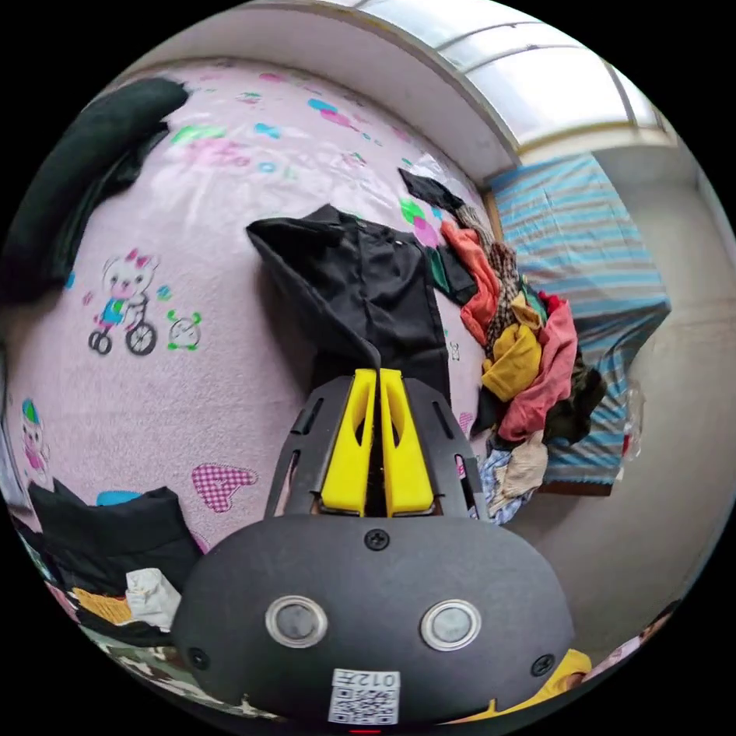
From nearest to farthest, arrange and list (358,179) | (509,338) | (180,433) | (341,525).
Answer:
(341,525), (180,433), (358,179), (509,338)

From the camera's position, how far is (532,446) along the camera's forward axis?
0.763 metres

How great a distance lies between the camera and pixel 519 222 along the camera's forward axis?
1102 millimetres

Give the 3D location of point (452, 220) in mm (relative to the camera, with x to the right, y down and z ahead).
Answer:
(400, -710, 868)

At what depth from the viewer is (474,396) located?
76.5cm

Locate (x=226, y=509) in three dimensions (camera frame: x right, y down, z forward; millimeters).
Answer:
(-243, 238, 278)

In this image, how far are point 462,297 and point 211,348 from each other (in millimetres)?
797

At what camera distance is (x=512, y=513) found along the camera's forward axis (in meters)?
0.694

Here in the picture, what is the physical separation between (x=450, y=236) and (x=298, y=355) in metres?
0.786

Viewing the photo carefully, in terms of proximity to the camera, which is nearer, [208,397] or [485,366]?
[208,397]

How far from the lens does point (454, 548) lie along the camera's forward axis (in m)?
0.043

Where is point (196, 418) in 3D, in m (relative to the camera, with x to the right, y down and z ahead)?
(-0.272, 0.077, 0.279)

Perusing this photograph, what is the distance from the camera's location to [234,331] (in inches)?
13.05

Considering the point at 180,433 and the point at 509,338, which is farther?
the point at 509,338

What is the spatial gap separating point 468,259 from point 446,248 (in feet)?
0.341

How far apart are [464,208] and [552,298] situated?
60.8 centimetres

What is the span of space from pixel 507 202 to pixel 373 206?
1.428 meters

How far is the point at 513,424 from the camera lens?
0.716m

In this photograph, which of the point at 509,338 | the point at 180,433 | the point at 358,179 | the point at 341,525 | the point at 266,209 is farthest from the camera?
the point at 509,338

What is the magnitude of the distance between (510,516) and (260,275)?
1.197 meters

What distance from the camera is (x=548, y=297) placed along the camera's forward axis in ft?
2.549

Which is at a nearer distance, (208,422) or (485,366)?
(208,422)

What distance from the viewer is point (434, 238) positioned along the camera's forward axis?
0.742 m
